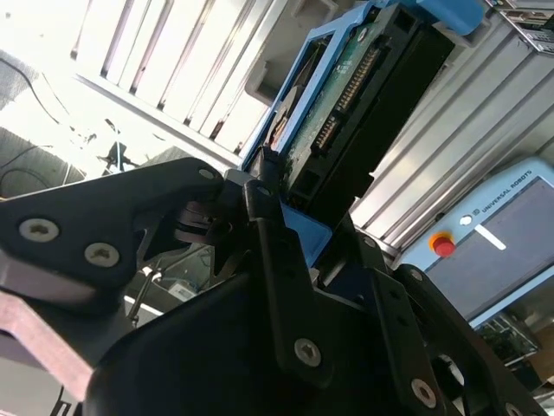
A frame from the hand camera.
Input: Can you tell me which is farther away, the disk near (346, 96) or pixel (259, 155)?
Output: Pixel (259, 155)
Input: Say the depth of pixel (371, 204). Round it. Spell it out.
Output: Fifty-four centimetres
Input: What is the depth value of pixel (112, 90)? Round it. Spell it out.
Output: Forty-five centimetres
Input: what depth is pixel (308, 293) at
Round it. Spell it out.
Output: Eight centimetres
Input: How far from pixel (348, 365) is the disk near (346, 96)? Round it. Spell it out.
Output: Nine centimetres
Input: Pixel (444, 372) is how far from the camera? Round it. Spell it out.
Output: Ten centimetres
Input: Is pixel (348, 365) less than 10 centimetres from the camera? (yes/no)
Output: Yes
